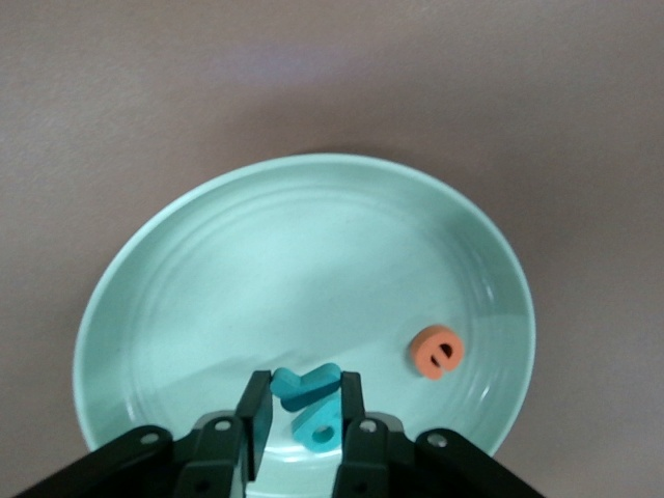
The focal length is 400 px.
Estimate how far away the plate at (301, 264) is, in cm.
16.4
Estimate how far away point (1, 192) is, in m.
0.159
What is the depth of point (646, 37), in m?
0.179
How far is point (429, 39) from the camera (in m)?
0.166
